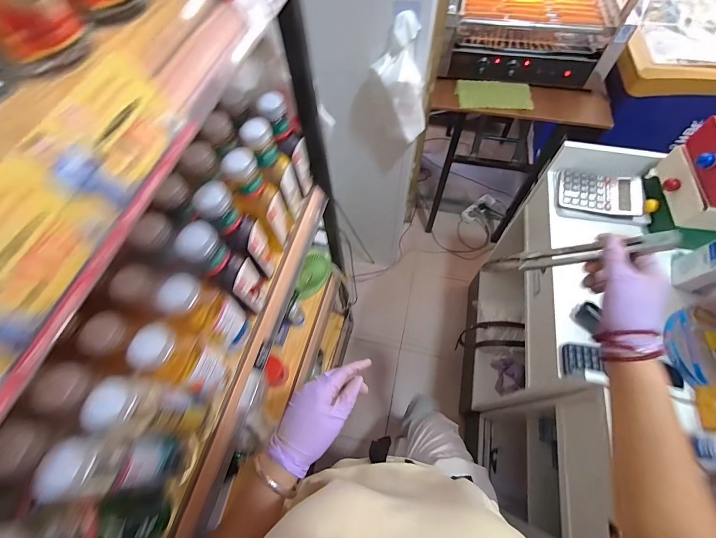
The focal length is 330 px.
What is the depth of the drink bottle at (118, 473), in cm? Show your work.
Opposite edges: (33, 475), (187, 454)
Actual span ~ 17.7 cm
Span in the image = sqrt((187 - 33)**2 + (475 - 454)**2) = 155 px
Depth = focal length * actual span / span in the image = 330 * 17.7 / 155 = 37.7 cm
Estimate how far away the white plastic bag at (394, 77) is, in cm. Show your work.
Opposite edges: (403, 10), (409, 144)
Actual span ~ 32.6 cm
Span in the image = sqrt((409 - 403)**2 + (144 - 10)**2) = 134 px
Depth = focal length * actual span / span in the image = 330 * 32.6 / 134 = 80.3 cm
